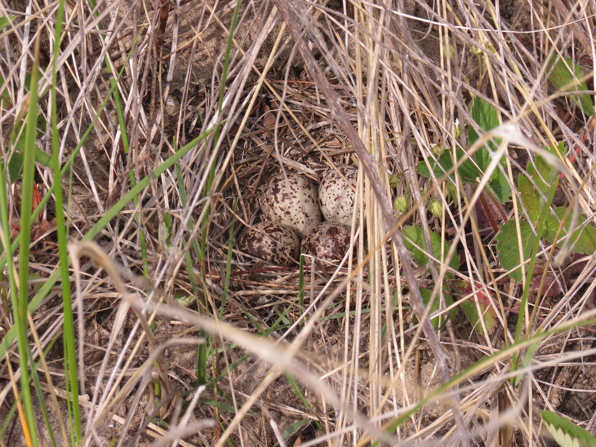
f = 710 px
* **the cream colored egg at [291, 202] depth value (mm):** 311
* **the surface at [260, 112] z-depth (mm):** 322
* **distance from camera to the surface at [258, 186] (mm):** 330
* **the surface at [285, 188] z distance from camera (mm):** 310
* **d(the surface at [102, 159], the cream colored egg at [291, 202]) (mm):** 82
